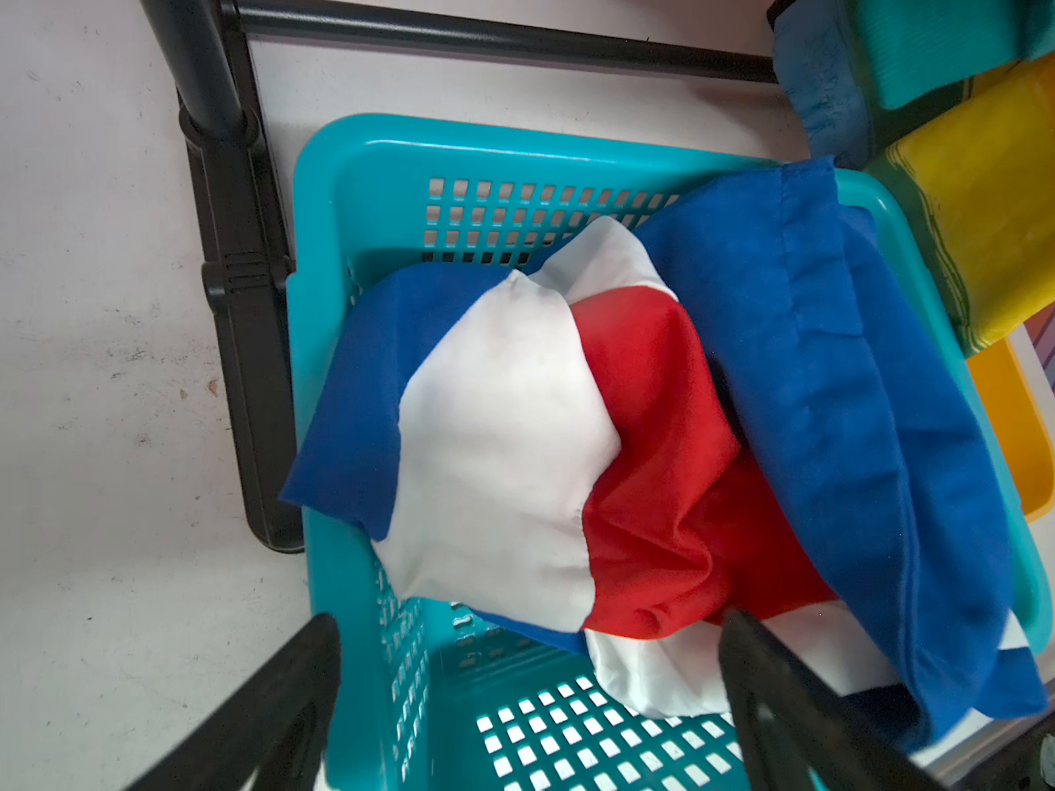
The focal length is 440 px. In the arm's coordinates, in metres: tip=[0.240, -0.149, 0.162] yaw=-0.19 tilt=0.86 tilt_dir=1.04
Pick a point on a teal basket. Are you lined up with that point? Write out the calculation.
Teal basket: at (472, 710)
Spot straight below the gripper: (466, 608)
Gap right in the picture ≈ 0.025 m
Gap up in the picture ≈ -0.051 m
Picture right, in the arm's axes = (cos(yaw), sin(yaw)) = (cos(-0.19), sin(-0.19)) = (0.982, -0.189)
Picture up, in the arm's axes = (-sin(yaw), cos(yaw)) = (0.189, 0.982)
Move = gap right * picture right + gap up * picture up = 0.025 * (0.982, -0.189) + (-0.051) * (0.189, 0.982) = (0.015, -0.055) m
New position = tip + move = (0.240, -0.149) + (0.015, -0.055) = (0.255, -0.204) m
Length of the move = sqrt(0.015^2 + (-0.055)^2) = 0.057 m
Lined up (within 0.02 m)? 0.057 >= 0.02, so no
